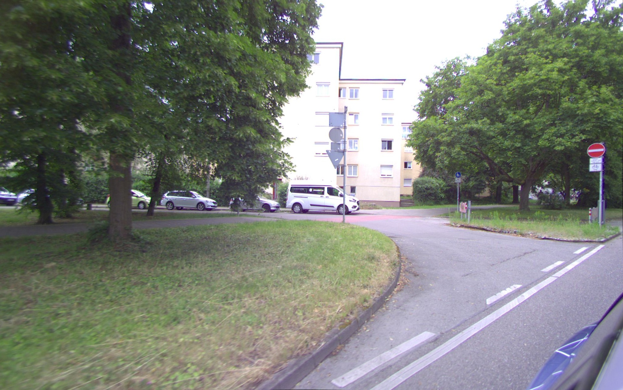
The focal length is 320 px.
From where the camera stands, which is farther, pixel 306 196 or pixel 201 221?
pixel 306 196

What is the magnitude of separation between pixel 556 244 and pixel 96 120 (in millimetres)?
12086

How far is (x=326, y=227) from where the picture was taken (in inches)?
448

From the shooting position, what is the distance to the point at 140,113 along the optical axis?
5.15 metres

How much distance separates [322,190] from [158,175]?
10.6m

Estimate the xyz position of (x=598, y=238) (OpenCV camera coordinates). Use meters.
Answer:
(9.33, 1.45, 10.31)

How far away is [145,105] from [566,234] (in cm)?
1301

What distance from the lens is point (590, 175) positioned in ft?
85.6

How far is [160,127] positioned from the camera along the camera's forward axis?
5548mm

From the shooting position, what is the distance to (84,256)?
6487 mm

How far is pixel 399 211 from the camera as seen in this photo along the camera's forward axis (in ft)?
79.1

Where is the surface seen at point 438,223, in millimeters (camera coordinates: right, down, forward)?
(6512, 1527, 16006)

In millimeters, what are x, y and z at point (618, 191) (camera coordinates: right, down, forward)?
(25072, -7, 25919)

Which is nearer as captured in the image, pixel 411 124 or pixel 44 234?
pixel 44 234

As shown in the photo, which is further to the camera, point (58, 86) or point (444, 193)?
point (444, 193)

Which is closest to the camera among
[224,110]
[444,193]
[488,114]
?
[224,110]

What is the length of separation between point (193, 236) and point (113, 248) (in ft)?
8.62

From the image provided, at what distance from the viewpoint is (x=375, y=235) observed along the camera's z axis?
31.6 ft

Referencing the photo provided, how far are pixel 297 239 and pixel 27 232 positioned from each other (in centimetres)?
757

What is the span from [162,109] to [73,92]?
1.32 meters

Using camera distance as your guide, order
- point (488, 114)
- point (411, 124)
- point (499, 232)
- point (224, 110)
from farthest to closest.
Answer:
1. point (411, 124)
2. point (488, 114)
3. point (499, 232)
4. point (224, 110)

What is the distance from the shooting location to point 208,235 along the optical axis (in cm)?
952

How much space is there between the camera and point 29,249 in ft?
23.6
